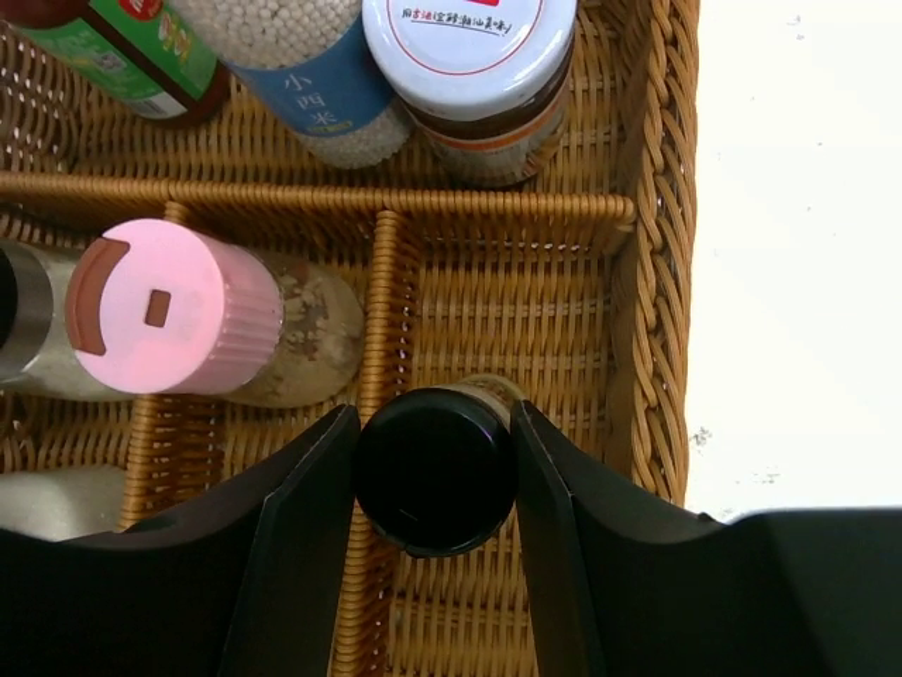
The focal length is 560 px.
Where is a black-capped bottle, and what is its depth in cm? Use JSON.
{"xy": [433, 474], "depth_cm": 12.6}
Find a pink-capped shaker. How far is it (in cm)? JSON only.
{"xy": [171, 306], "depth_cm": 14.3}
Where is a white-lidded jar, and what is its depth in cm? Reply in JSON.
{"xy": [465, 58], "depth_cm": 15.5}
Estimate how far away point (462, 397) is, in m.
0.13
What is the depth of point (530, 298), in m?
0.24
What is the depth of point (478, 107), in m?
0.16
